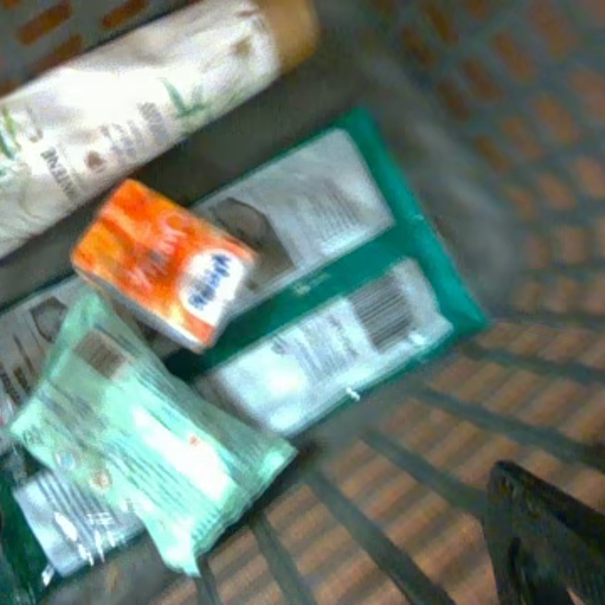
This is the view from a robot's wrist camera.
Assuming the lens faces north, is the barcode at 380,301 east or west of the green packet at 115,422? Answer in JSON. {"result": "east"}
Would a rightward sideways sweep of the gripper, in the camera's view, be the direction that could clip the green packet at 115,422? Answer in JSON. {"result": "no"}
